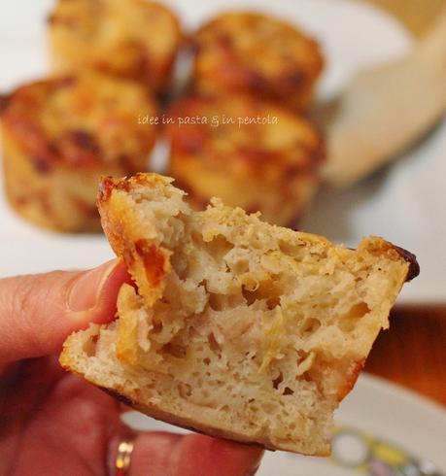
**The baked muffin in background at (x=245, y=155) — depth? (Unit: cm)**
38.7 cm

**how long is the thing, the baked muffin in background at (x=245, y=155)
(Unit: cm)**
6.3 cm

